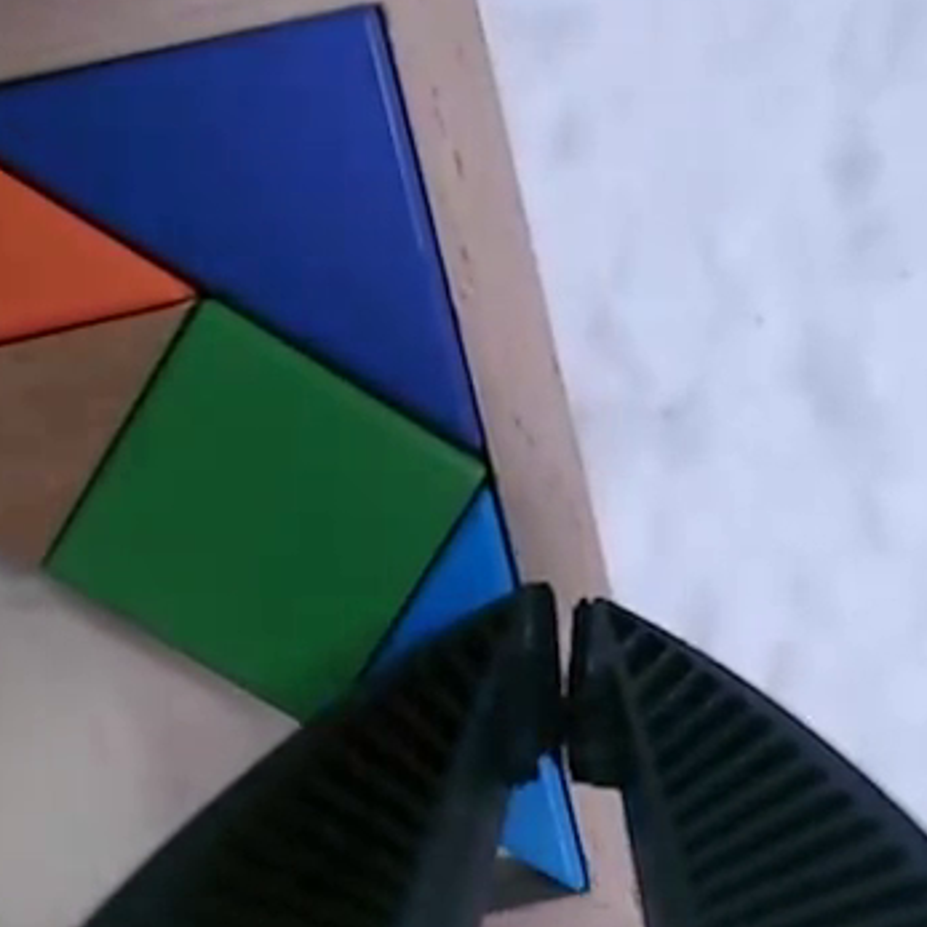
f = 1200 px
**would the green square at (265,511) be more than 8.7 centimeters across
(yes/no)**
No

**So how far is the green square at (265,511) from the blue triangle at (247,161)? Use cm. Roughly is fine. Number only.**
4

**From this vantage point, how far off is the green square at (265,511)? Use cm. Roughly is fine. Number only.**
14

